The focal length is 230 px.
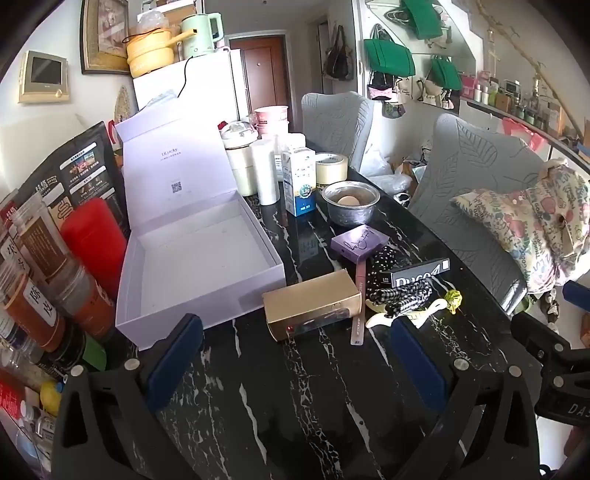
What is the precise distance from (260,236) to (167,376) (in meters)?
0.27

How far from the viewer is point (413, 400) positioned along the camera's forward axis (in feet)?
0.56

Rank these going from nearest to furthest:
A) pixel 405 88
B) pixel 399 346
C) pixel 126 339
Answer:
pixel 399 346 → pixel 126 339 → pixel 405 88

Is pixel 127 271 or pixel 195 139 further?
pixel 195 139

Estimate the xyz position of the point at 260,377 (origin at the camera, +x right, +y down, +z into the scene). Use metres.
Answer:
(-0.035, 0.135, 0.211)

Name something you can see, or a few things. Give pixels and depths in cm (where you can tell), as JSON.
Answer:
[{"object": "thin pink tube", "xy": [357, 330], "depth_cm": 23.0}, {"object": "milk carton", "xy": [299, 181], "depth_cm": 38.1}, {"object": "black marble table", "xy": [313, 388], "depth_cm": 19.9}, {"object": "red case", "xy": [94, 240]}, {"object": "metal bowl", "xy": [350, 203]}, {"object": "tape roll", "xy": [332, 168], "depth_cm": 49.4}]

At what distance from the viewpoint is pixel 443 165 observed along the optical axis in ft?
1.50

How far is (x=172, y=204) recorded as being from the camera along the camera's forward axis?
14.55 inches

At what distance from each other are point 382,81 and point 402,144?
0.74 m

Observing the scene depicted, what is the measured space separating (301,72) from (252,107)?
1076mm

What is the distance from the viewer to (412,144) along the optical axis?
1965mm

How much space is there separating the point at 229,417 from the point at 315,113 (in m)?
0.96

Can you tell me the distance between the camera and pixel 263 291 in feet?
0.87

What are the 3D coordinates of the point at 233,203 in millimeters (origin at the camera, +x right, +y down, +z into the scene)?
(-115, -88, 417)

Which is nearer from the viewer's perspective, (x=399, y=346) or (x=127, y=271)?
(x=399, y=346)

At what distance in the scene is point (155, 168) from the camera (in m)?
0.37

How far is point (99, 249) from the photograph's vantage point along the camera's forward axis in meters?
0.25

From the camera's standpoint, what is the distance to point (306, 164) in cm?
36.7
